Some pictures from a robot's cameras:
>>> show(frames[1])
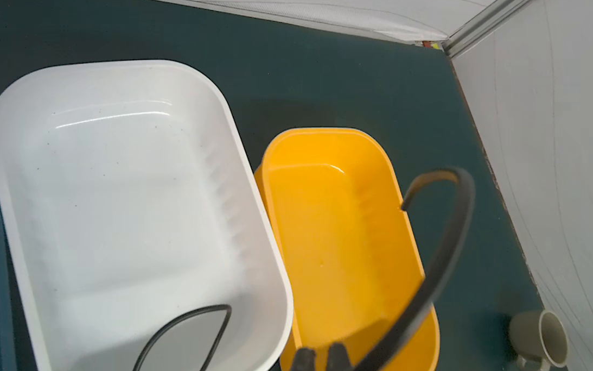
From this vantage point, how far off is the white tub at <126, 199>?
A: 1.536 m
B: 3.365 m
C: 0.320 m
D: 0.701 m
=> C
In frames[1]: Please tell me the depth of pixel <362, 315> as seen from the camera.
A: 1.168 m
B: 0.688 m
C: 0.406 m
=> C
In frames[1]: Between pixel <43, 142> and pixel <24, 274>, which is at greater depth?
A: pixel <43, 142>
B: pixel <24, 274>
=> A
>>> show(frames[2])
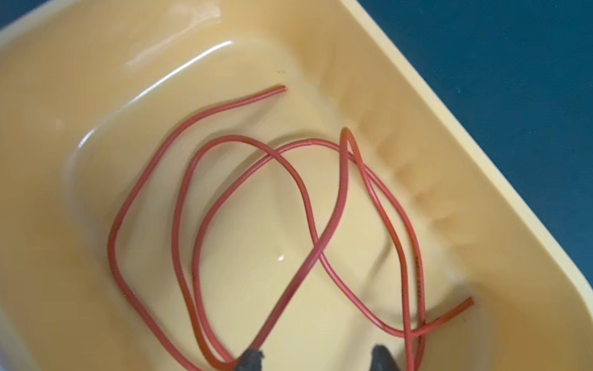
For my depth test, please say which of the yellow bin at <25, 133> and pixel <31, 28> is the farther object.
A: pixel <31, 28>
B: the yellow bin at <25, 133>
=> B
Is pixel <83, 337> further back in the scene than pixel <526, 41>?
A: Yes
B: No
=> B
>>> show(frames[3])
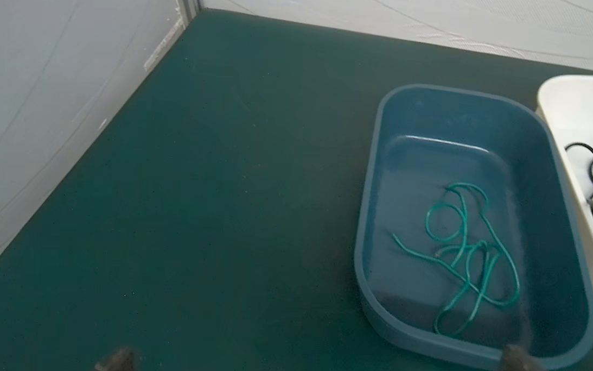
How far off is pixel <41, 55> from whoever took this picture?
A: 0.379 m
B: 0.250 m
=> A
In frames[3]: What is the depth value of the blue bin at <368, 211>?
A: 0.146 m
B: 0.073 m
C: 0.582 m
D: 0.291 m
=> D
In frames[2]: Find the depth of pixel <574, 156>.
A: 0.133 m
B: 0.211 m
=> B
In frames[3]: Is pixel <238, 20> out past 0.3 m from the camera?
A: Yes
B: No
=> A
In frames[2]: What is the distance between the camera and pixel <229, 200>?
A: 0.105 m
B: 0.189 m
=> B
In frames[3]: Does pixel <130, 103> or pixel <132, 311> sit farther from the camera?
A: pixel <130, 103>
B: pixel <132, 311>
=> A
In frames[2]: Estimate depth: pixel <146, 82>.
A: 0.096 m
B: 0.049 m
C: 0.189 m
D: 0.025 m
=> C
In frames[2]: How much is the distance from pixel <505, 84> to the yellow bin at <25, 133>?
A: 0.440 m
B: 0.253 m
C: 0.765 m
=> B
